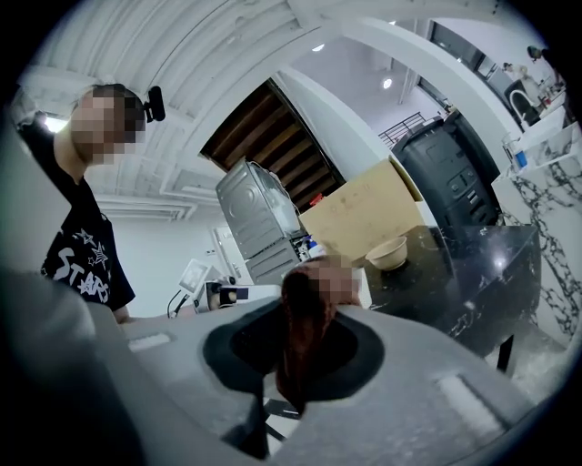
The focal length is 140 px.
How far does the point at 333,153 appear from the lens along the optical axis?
1.855 meters

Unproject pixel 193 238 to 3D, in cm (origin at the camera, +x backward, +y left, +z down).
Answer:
(-225.7, 190.3, 17.6)

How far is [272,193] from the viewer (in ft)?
3.903

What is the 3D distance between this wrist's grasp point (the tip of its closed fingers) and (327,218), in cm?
57.2

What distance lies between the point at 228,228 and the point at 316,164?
242.7 cm

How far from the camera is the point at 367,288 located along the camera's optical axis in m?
0.303

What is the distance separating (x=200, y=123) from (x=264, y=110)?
780 mm

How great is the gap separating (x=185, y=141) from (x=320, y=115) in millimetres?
1510

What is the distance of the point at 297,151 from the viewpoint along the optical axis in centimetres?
185.3

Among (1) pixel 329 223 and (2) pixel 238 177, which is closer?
(1) pixel 329 223

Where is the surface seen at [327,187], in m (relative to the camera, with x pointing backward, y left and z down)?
(-2.387, -0.605, -0.768)

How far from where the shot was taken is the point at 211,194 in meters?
2.192

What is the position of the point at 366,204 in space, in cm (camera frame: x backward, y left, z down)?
(-57.7, -32.9, -11.5)

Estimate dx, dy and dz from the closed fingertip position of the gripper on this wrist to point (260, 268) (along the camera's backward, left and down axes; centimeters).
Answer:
(-100.2, 27.4, 26.8)

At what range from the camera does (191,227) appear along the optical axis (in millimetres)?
2331

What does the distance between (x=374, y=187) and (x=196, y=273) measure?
691mm

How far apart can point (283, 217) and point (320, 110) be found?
1039 mm

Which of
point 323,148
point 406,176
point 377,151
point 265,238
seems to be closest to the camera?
point 406,176

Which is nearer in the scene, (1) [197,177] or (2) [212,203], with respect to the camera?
(1) [197,177]

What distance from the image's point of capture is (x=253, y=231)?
112.2 cm

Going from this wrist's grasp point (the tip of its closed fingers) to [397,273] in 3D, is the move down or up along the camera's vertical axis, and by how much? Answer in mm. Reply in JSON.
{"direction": "down", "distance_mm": 51}

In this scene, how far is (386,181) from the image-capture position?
21.16 inches

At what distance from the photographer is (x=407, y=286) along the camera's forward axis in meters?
0.204

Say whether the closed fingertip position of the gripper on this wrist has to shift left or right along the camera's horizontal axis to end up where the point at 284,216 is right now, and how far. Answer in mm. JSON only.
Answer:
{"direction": "left", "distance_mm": 72}

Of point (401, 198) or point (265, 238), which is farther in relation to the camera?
point (265, 238)

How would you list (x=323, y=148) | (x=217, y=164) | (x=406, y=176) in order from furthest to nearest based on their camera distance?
(x=323, y=148) > (x=217, y=164) > (x=406, y=176)

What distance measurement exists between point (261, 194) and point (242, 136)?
1.200 meters
